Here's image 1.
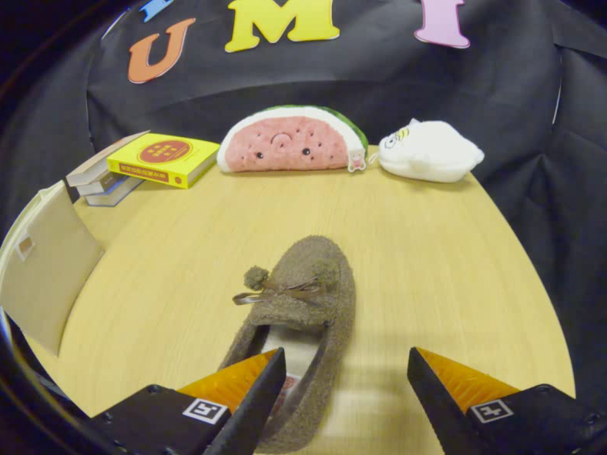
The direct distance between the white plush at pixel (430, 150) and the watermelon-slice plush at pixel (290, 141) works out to 0.251 metres.
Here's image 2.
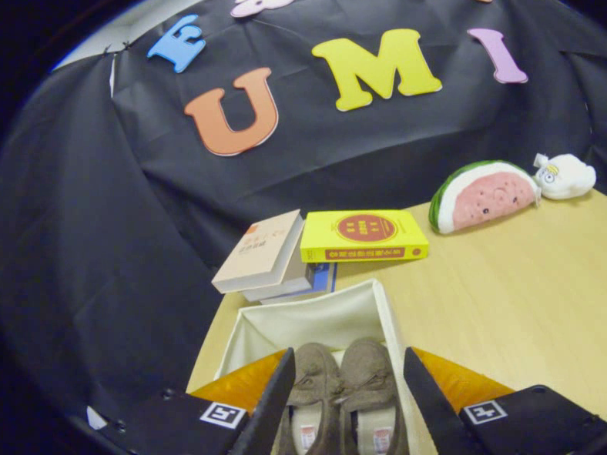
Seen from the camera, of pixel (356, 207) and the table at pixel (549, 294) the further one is pixel (356, 207).
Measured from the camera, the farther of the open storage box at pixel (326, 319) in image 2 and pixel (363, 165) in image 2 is pixel (363, 165) in image 2.
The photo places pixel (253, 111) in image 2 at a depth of 0.728 metres.
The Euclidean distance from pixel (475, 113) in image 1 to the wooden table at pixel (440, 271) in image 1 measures 0.647 metres.
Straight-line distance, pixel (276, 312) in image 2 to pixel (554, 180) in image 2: 0.728 metres.
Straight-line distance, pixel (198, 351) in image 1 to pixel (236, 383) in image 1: 0.123 metres.
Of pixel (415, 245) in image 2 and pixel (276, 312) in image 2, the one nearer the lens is pixel (276, 312) in image 2.
